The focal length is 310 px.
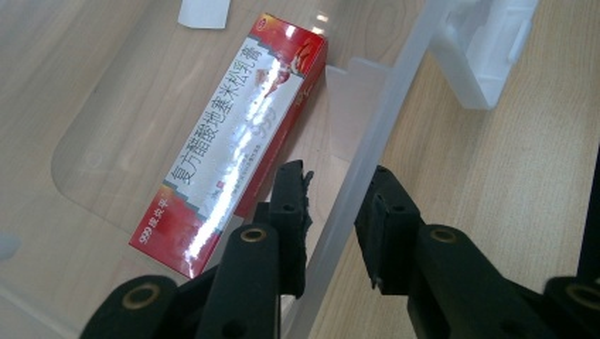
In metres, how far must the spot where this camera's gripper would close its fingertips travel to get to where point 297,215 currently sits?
0.038

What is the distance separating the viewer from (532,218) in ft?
0.532

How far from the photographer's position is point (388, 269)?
0.078 meters

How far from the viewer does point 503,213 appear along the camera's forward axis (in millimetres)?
163

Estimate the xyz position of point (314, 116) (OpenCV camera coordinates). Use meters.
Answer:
(0.009, -0.032, 0.184)

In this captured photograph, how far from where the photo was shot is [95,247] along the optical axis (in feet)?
0.585

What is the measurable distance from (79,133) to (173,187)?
0.086 m

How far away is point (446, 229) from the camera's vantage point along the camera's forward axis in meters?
0.074

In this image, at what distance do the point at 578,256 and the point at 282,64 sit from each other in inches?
7.28

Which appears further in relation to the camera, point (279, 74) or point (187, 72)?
point (187, 72)

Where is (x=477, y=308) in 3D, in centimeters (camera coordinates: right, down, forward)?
(3.0, 2.3, 5.1)

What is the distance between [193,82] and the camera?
195 mm

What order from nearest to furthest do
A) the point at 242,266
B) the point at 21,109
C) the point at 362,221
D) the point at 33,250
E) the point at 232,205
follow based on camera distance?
the point at 242,266, the point at 362,221, the point at 232,205, the point at 33,250, the point at 21,109

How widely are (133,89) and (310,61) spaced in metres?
0.119

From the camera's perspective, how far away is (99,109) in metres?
0.199

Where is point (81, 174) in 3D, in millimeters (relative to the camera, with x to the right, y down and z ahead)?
(-136, 3, 190)

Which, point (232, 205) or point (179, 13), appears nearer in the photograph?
point (232, 205)

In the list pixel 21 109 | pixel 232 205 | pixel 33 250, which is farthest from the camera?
pixel 21 109

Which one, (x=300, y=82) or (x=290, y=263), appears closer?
(x=290, y=263)

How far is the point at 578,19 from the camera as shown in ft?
0.603

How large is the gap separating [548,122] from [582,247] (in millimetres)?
69

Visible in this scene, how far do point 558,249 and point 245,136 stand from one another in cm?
17.4

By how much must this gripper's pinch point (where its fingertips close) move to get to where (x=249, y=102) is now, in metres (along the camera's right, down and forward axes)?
(-0.037, -0.044, 0.054)

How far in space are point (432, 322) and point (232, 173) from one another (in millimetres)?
119

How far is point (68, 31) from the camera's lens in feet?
0.709

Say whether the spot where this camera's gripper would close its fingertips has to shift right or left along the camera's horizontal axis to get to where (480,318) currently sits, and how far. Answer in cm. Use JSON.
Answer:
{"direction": "right", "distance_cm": 1.9}

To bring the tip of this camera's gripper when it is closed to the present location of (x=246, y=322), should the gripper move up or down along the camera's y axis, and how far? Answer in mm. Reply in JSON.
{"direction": "down", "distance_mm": 17}
